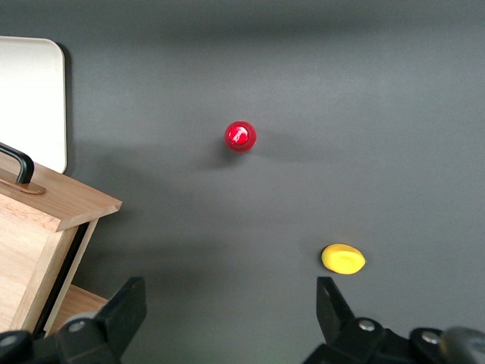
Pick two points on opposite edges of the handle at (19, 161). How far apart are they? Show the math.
Actual span ≈ 4.3 cm
Edge pixels: (11, 147), (30, 182)
Span in the image = sqrt((30 - 11)^2 + (182 - 147)^2) = 40 px
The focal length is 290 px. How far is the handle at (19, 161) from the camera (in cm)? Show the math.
Depth = focal length * actual span / span in the image = 290 * 4.3 / 40 = 31.2 cm
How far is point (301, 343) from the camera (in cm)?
64.1
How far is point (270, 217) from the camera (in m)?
0.607
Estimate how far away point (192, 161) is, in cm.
59.2
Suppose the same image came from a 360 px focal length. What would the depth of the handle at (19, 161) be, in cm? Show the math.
Depth = focal length * actual span / span in the image = 360 * 4.3 / 40 = 38.7 cm
